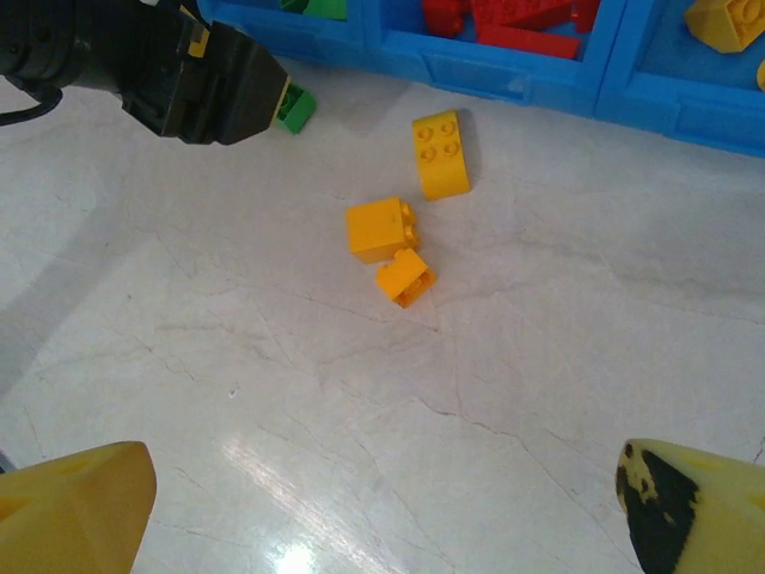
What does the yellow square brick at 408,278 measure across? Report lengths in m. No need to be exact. 0.03 meters
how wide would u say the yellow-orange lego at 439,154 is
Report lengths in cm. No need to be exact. 3 centimeters
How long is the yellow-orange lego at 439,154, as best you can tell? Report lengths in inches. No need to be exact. 2 inches
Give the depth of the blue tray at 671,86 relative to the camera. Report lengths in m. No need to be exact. 0.24 meters
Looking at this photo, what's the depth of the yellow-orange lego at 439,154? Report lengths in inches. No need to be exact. 12 inches
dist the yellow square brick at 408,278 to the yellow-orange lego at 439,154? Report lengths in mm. 90 millimeters
